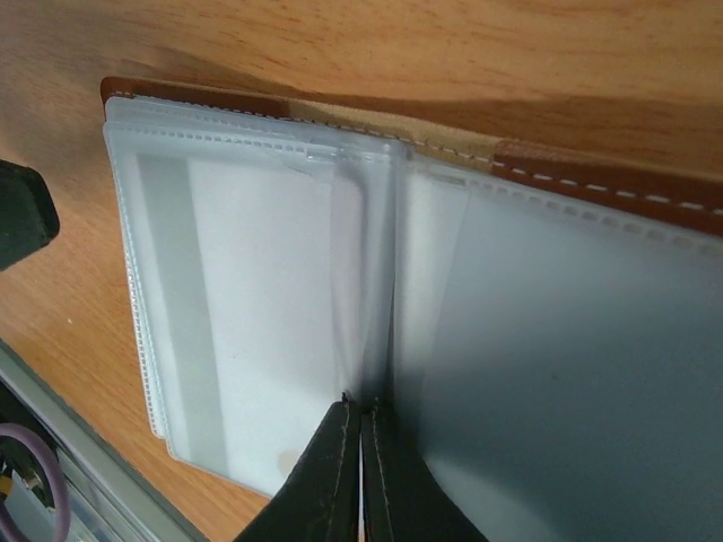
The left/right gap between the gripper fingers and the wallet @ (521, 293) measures 24 mm right.
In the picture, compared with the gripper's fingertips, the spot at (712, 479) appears lower.
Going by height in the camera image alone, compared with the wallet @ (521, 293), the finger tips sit lower.
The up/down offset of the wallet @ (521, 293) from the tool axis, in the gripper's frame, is 39 mm up.
